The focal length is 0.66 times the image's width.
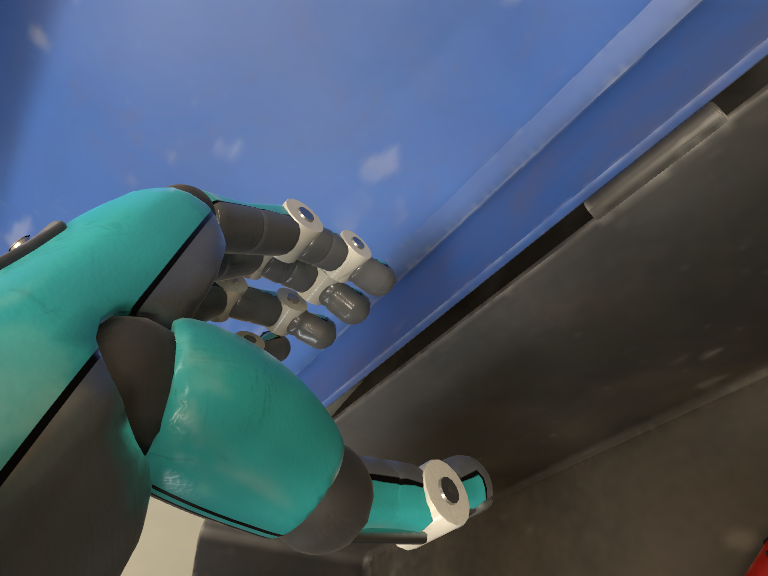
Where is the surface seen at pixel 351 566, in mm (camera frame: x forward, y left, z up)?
(350, 22, -191)

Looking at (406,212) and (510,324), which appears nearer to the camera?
(510,324)

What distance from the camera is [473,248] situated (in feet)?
0.63

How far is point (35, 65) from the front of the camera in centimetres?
20.4

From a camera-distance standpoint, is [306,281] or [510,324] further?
[510,324]

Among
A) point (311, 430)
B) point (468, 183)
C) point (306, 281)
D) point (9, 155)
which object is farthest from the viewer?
point (9, 155)

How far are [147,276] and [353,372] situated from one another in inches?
6.38

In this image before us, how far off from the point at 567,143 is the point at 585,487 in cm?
16.8

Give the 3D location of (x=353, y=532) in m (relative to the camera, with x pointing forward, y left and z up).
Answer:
(0.067, 0.004, -0.032)

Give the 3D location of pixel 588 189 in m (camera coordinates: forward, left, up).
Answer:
(0.151, -0.060, 0.029)

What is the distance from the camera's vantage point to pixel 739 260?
0.538ft

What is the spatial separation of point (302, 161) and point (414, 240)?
0.06 metres

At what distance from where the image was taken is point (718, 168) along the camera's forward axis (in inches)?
5.46

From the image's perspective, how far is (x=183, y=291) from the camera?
0.219 ft

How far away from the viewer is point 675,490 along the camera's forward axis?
217 millimetres

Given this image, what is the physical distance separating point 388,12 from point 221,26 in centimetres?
6.1

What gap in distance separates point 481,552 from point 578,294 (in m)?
0.18

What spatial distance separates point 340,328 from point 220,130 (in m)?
0.11

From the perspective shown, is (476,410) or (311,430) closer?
(311,430)

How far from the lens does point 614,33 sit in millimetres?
169

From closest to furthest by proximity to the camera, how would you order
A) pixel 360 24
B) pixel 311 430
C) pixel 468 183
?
pixel 311 430, pixel 360 24, pixel 468 183

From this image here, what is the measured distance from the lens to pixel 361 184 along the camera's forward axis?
0.22m

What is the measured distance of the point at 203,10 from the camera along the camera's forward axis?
18.3 cm
